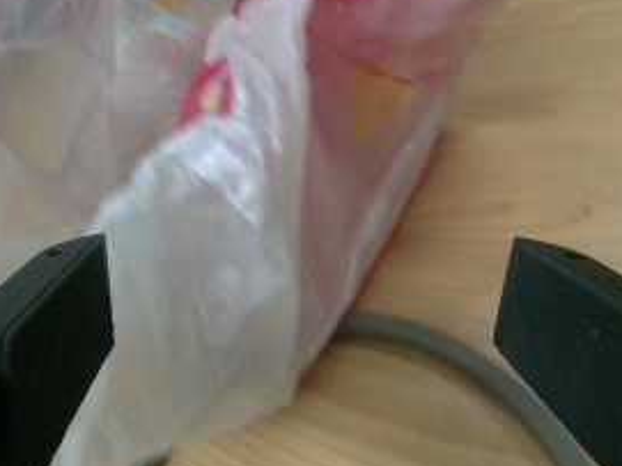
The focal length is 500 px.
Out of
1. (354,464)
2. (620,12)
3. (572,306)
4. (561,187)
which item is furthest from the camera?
(620,12)

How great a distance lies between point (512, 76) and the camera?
0.29m

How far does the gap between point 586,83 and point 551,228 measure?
3.39 inches

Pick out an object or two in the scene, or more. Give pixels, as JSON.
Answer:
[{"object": "bag", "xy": [113, 196]}]

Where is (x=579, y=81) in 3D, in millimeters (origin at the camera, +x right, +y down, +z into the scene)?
(135, -77, 271)

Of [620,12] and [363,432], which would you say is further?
[620,12]

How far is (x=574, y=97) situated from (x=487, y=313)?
0.12m

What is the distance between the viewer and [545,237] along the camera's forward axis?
0.23 m

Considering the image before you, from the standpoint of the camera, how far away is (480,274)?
0.24 metres

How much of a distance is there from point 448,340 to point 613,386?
0.501 feet

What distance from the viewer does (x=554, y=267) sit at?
88 millimetres

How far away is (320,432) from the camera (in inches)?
8.94

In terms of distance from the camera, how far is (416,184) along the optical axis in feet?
0.91

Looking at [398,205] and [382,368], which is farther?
[398,205]

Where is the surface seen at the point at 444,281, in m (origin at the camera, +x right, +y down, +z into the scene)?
(0.062, 0.023, 0.243)

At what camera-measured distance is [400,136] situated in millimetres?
242

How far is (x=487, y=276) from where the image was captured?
236mm

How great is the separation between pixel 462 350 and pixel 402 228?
7.1 cm
